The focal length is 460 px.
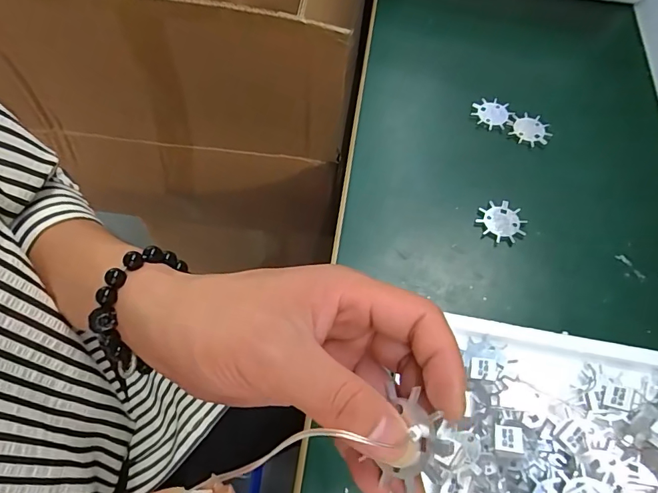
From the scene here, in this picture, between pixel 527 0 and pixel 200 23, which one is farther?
pixel 527 0

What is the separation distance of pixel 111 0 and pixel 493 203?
0.407 meters

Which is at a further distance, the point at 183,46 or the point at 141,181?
the point at 141,181

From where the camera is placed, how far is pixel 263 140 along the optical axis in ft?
1.921

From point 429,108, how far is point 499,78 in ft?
0.470

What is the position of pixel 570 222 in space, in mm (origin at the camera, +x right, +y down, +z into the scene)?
(206, -20, 387)

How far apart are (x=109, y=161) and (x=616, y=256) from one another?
0.603m

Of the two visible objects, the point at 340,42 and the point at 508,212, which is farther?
the point at 340,42

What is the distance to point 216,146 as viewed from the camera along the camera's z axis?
0.597 metres

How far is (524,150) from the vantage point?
42.4 centimetres

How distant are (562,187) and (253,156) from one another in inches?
14.79

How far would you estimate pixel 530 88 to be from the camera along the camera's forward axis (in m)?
0.558

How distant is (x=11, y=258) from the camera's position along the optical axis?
23.5 cm

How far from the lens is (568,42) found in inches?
21.70

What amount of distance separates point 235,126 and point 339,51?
180mm

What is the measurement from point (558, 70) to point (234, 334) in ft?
1.822

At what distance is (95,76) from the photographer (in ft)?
1.731

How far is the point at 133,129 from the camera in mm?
586

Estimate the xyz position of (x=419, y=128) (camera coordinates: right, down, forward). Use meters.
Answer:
(0.089, -0.116, 0.447)

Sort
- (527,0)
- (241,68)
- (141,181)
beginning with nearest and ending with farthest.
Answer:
(241,68), (527,0), (141,181)

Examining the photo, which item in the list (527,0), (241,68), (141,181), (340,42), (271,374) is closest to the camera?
(271,374)

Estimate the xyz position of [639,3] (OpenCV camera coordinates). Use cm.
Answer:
(36.7, -28.7, 53.8)

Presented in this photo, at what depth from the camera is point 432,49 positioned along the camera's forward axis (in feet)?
1.652
